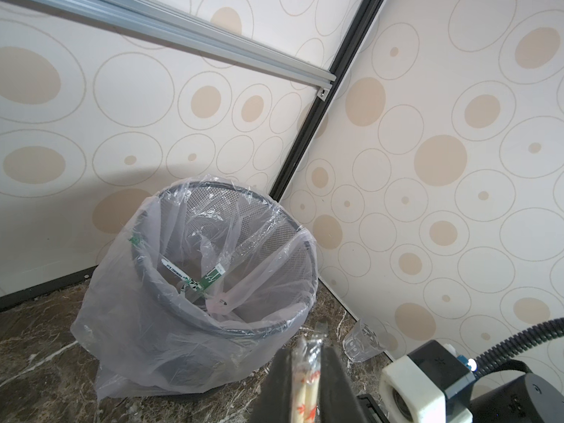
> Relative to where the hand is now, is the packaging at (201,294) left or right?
Left.
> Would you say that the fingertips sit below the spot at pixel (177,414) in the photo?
No.
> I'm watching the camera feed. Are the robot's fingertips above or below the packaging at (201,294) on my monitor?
Below.
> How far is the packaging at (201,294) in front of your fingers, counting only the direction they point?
Approx. 8.3in.
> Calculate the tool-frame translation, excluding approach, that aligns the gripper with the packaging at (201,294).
5.9in left, 6.4in down.
